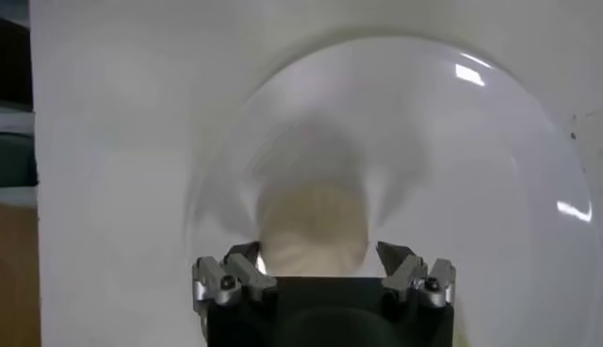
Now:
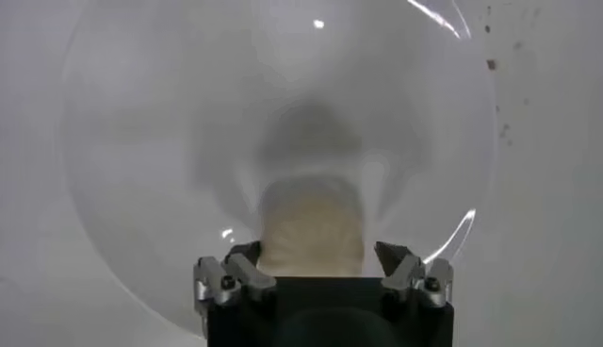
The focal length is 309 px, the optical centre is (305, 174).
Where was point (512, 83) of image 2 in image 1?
out of view
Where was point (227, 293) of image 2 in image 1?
on the gripper
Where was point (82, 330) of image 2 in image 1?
out of view
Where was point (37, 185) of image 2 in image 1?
[149, 292]
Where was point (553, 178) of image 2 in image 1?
out of view
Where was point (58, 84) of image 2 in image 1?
[176, 195]
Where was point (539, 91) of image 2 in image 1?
out of view
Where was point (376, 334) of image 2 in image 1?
on the gripper
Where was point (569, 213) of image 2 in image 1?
out of view
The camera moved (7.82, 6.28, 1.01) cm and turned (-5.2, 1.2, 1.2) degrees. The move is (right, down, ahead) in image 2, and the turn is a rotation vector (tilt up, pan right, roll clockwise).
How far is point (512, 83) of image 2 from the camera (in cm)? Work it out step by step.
Match in image 1: out of view, so can't triangulate
Depth by eye ≈ 26.2 cm
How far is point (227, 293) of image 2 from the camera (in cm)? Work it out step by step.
Match in image 1: it moves with the camera, so can't triangulate
Depth by eye ≈ 14.0 cm
